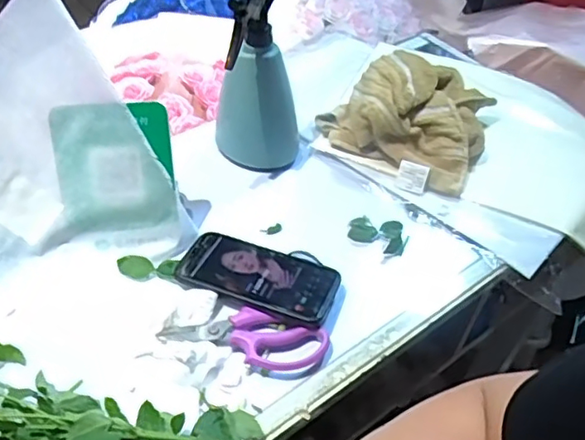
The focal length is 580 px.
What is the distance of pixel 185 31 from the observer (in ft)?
3.734

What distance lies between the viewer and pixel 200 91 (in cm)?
100.1

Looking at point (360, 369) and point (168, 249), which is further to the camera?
point (168, 249)

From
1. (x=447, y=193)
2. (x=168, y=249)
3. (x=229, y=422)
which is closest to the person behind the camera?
(x=229, y=422)

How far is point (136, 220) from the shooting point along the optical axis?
0.599 metres

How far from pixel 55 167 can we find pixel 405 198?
0.387m

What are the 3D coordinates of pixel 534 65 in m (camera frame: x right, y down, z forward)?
(0.394, -0.251, 0.947)

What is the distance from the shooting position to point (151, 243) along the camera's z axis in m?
0.610

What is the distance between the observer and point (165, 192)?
0.594 meters

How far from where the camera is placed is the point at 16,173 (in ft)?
1.854

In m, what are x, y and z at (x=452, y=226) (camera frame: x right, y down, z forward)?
(0.181, 0.007, 0.661)

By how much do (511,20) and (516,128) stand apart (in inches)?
12.03

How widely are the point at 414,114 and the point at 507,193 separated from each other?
0.237m

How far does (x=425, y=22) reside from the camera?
4.131 feet

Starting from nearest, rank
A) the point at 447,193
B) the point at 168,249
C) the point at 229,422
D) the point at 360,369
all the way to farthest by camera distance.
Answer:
the point at 229,422 → the point at 360,369 → the point at 168,249 → the point at 447,193

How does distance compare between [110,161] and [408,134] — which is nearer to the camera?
[110,161]

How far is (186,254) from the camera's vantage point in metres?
0.618

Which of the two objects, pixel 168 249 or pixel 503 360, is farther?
pixel 503 360

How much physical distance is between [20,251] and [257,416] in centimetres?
29.0

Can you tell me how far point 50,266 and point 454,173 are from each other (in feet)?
1.531

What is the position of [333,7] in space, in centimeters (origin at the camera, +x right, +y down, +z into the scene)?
(8.5, -43.6, 120.0)

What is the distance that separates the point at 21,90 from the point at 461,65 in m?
0.607

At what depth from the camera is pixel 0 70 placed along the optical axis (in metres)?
0.534
